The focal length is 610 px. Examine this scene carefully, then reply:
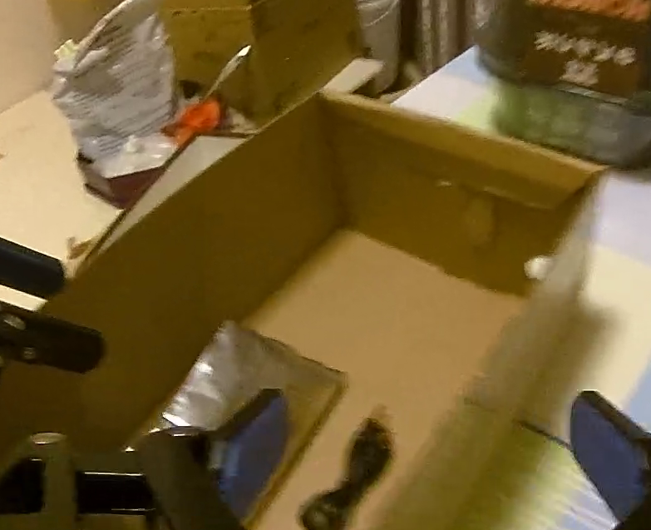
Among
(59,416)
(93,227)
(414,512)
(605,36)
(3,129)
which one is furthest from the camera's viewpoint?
(3,129)

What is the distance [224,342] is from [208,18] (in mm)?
968

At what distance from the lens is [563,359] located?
0.396 m

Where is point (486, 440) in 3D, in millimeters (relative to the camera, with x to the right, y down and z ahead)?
(80, 90, 303)

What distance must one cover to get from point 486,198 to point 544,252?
0.169 feet

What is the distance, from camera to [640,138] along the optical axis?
481 millimetres

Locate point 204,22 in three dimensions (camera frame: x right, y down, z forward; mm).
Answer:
(-253, -476, 1168)

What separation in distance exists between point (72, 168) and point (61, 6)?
555 mm

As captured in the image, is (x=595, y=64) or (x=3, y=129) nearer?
(x=595, y=64)

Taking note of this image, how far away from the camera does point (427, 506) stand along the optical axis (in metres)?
0.252

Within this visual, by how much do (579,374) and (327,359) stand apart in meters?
0.170

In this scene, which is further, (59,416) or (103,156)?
(103,156)

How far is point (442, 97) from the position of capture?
643 millimetres

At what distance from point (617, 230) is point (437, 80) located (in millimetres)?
293

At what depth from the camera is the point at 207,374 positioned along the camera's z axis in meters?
0.345

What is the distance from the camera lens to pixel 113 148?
1.119 meters

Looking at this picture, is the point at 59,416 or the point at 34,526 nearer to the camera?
the point at 34,526

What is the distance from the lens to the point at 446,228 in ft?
1.423

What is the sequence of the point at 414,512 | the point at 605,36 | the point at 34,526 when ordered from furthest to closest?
the point at 605,36 → the point at 414,512 → the point at 34,526

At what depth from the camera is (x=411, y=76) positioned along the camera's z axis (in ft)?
5.551

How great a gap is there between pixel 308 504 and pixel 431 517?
0.339 feet

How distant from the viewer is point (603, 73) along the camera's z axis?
0.455 m

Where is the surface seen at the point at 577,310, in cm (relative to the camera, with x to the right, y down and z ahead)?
(17.8, 3.3, 42.0)
